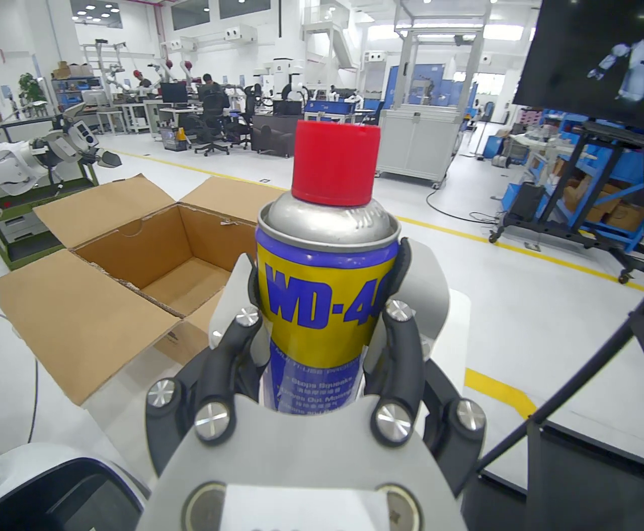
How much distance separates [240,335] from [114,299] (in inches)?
12.52

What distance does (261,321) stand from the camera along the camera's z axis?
0.291ft

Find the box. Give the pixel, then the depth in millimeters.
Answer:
(152, 262), 536 millimeters

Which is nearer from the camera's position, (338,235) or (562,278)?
(338,235)

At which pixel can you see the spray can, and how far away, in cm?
(326, 262), 8.3 cm

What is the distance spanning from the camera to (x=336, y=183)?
0.274ft

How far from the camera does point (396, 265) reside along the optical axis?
98mm

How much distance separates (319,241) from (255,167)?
12.978ft

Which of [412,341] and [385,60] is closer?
[412,341]

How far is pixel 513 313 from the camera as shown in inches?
53.88

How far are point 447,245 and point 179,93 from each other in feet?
16.443

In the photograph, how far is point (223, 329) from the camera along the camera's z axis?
0.085 metres

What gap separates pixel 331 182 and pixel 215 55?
8.080m

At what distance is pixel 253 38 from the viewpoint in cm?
535.7

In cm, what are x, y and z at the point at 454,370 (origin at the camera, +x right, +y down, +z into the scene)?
(24.0, 19.4, 40.1)

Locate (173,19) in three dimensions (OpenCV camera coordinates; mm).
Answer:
(-3672, -6180, 5580)

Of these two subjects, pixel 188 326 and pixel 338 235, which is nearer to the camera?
pixel 338 235

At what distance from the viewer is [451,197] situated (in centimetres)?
287.6

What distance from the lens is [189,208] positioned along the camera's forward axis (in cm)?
54.0
